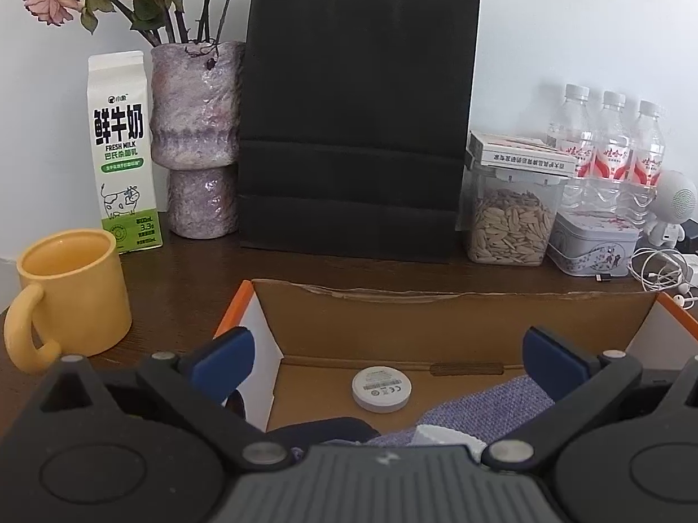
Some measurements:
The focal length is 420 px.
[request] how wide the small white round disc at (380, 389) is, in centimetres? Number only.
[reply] 4
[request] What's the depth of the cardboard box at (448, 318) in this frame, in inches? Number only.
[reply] 12
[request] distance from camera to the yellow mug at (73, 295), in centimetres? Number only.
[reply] 24
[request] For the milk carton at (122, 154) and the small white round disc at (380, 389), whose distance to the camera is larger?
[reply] milk carton
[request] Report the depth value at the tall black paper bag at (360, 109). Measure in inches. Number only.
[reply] 17
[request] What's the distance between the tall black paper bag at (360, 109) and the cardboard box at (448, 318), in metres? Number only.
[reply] 0.25
